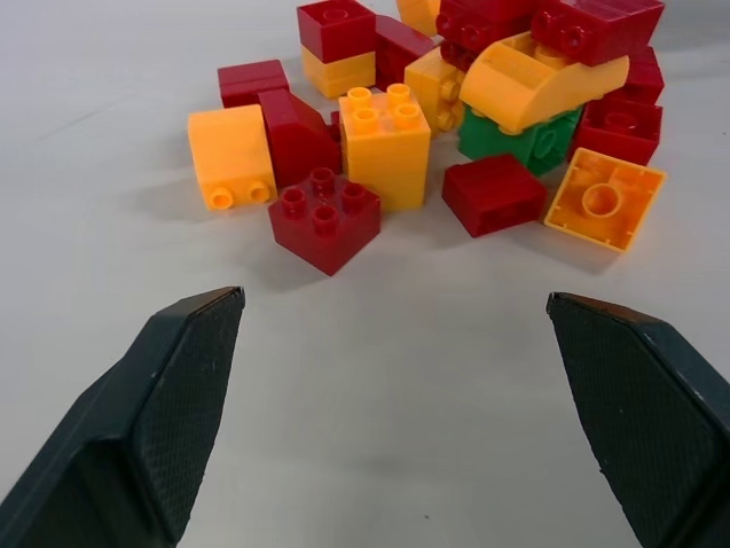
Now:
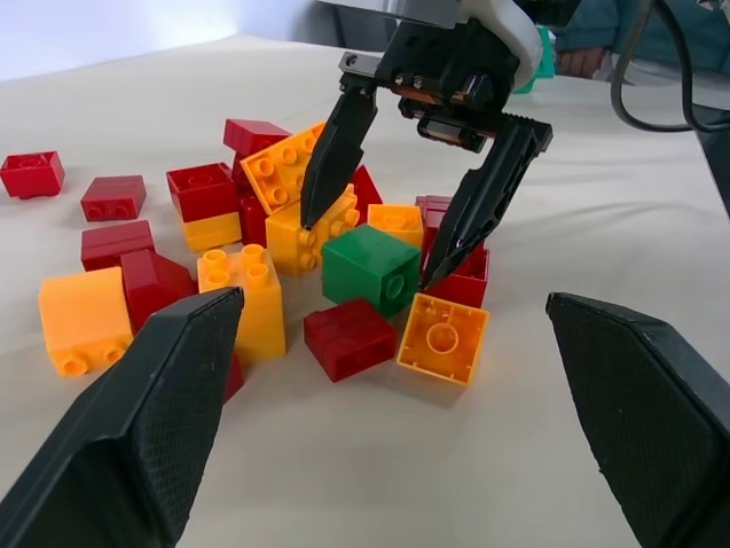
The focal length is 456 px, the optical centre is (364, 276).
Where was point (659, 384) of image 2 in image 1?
on the gripper
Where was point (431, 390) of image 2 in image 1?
[580, 256]
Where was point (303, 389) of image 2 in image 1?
[439, 241]
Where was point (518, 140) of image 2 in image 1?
out of view
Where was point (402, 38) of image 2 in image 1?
out of view
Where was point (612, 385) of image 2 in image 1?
on the gripper
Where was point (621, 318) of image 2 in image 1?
on the gripper
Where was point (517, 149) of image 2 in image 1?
out of view
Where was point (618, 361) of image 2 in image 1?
on the gripper
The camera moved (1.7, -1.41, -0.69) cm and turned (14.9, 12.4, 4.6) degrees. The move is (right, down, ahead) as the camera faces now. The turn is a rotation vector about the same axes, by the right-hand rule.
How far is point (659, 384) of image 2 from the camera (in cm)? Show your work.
In image 1: it moves with the camera, so can't triangulate
Depth ≈ 6.6 cm
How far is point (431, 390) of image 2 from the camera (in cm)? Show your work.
In image 1: (580, 256)
Lens distortion: small
With the camera's turn undone = (580, 256) rotated by (-14.9, -12.4, -4.6) degrees = (474, 361)
Shift in x = 474 − 431 = 43 px
Pixels from centre = 474 − 364 = 110 px
Depth = (focal length × move right − pixels from centre × move ahead) / shift = (456 × 1.7 − 110 × (-0.69)) / 43 = (775.2 − (-75.9)) / 43 = 851.1 / 43 = 19.8 cm
